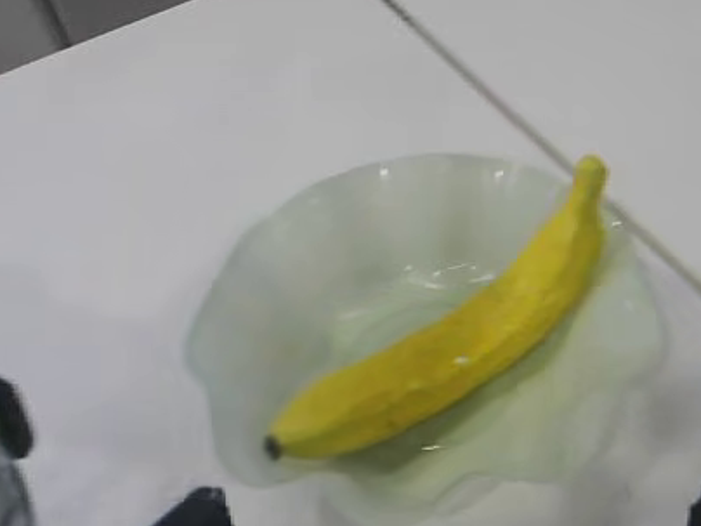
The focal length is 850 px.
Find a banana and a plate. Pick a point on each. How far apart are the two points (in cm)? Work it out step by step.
Banana: pixel (453, 339), depth: about 42.0 cm
Plate: pixel (254, 295), depth: about 44.6 cm
Difference across the image: about 10.7 cm
Depth difference = 44.6 - 42.0 = 2.6 cm
Total distance = sqrt(difference across the image^2 + depth difference^2) = sqrt(10.7^2 + 2.6^2) = 11.0 cm
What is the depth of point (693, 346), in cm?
44.7
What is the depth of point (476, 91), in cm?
60.4
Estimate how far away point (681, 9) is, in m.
0.637
